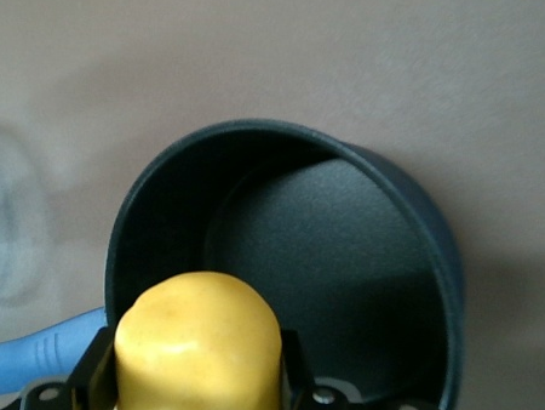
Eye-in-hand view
Operator: the camera and the spot at pixel (116, 83) more than 80cm apart? Write 1 for yes and 0 for no.
Robot: 0
Operator: the camera and the spot at pixel (274, 10) more than 10cm apart? Write 1 for yes and 0 for no.
Robot: 1
Operator: the camera and the spot at pixel (313, 265) more than 70cm apart? Write 1 for yes and 0 for no.
Robot: 0
